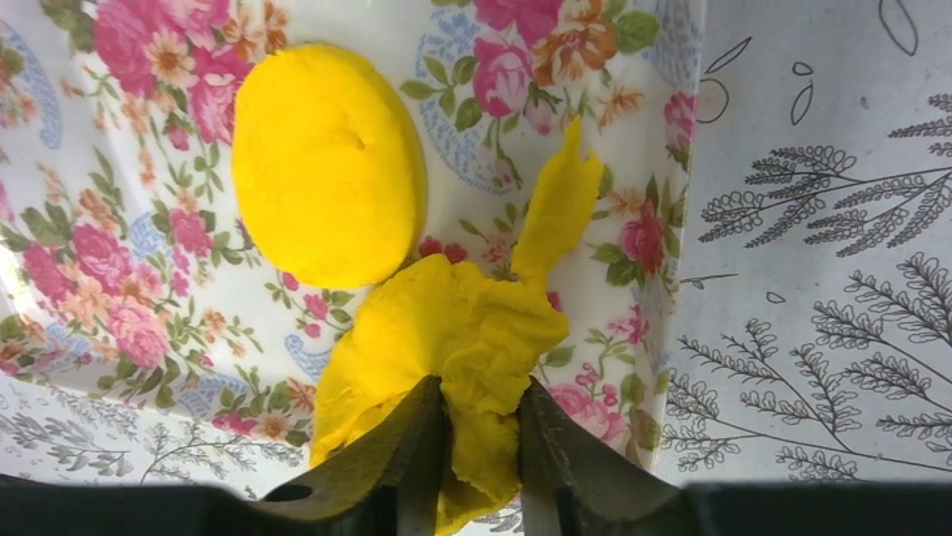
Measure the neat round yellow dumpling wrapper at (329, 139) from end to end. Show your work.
Actual size ≈ 6.6 cm
Edge pixels: (329, 46), (329, 288)
Size in the image = 288 - 46 = 242 px
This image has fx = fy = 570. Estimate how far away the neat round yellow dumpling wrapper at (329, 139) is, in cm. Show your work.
Depth = focal length × actual size / size in the image = 570 × 6.6 / 242 = 15.5 cm
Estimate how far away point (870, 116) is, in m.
0.11
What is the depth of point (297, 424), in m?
0.21
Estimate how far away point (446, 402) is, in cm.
13.1
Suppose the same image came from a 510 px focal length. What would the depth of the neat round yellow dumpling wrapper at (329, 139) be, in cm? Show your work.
Depth = focal length × actual size / size in the image = 510 × 6.6 / 242 = 13.9 cm
